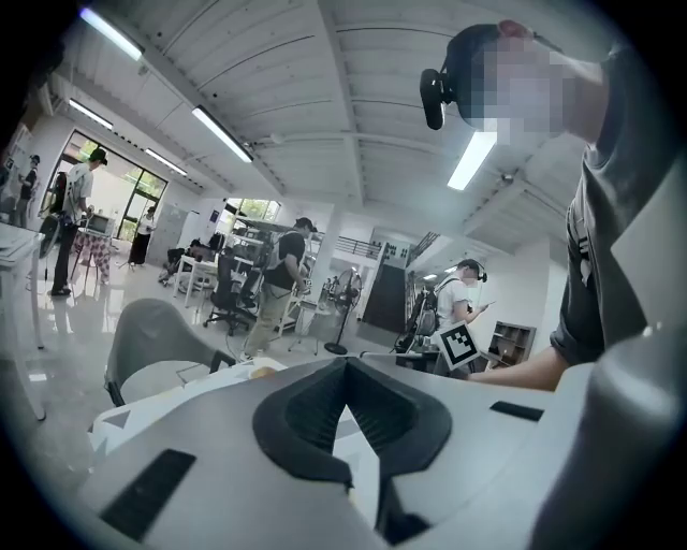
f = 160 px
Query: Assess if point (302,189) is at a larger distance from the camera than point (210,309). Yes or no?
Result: Yes
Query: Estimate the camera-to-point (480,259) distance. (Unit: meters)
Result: 3.47
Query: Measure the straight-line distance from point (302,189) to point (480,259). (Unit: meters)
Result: 4.76
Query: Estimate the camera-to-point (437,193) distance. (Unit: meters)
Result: 2.17
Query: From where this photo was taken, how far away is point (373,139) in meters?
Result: 1.62
